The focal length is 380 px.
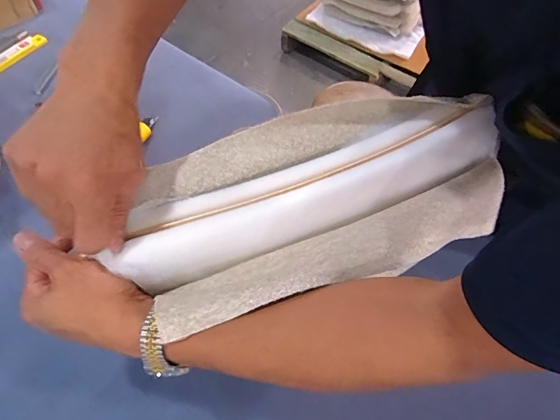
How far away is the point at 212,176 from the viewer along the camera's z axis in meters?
0.344

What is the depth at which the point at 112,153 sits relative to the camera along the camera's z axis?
10.77 inches

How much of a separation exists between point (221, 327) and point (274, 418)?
21.1cm

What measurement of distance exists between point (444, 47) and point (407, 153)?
144mm

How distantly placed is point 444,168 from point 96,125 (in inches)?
12.26

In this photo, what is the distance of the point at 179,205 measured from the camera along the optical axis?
12.95 inches

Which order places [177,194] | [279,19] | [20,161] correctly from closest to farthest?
[20,161]
[177,194]
[279,19]

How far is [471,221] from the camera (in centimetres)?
37.7

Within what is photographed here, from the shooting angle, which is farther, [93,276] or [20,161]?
[93,276]

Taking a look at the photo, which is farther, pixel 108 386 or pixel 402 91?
pixel 402 91

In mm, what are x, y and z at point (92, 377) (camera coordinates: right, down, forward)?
(-210, 188, 442)

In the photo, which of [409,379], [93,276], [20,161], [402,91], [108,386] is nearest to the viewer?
[409,379]

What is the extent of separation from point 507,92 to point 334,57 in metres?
1.646

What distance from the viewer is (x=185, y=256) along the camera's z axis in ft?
1.022

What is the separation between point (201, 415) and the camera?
43.0cm

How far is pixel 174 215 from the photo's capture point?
32.5cm

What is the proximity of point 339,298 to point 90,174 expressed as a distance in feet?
0.622

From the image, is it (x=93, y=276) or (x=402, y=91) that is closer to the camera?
(x=93, y=276)

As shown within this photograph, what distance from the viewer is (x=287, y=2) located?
2.231 metres

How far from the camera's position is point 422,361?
0.229 metres

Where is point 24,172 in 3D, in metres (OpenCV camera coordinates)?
(-0.171, -0.026, 0.267)

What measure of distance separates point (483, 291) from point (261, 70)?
186.1 cm

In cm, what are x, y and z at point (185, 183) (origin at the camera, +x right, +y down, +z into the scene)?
(-8.2, -2.3, 33.8)
